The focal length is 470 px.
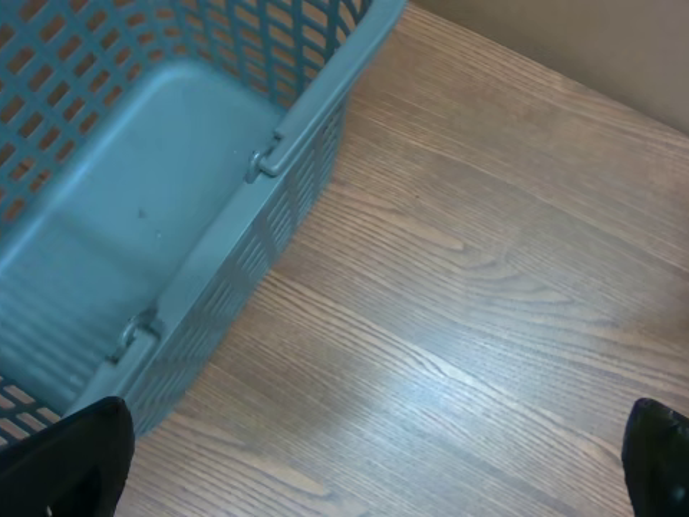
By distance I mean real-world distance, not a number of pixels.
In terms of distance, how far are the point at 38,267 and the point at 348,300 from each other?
0.316 metres

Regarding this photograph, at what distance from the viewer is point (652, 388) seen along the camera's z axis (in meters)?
0.468

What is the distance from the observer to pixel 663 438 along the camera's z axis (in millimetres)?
74

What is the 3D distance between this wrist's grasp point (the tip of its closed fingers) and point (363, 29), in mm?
209

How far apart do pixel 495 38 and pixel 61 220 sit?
1.764ft

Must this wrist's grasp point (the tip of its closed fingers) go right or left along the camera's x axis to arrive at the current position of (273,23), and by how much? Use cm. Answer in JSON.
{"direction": "left", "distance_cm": 6.3}

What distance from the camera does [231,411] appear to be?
469 mm

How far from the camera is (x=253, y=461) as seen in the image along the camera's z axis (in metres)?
0.458

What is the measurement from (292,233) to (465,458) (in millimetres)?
284

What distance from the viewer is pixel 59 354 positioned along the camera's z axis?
18.42 inches

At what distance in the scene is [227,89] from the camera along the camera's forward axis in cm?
53.1

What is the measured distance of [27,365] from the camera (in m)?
0.464

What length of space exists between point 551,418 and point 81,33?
1.878ft

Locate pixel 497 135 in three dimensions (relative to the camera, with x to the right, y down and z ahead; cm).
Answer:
(17.9, -14.4, 53.6)

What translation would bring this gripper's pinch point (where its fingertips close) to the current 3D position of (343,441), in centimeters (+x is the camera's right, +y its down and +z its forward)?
(-0.5, 14.7, 36.5)

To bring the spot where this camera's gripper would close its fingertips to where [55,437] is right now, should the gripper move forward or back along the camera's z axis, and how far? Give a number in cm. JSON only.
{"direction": "back", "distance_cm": 1.8}

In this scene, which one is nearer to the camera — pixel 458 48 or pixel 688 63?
pixel 688 63

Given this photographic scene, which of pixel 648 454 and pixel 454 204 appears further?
pixel 454 204

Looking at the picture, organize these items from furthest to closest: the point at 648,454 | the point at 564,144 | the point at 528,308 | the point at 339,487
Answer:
the point at 564,144 → the point at 528,308 → the point at 339,487 → the point at 648,454

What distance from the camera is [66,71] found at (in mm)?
429

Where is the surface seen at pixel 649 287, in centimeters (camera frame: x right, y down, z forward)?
(33.7, 3.3, 49.2)

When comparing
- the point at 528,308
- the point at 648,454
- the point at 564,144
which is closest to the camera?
the point at 648,454

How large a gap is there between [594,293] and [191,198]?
0.447 meters

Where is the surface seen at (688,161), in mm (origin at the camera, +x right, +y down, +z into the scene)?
(409, -115, 527)

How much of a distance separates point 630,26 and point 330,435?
1.715 feet

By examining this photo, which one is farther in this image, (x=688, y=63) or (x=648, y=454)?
(x=688, y=63)

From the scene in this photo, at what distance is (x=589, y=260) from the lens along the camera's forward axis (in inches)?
19.68
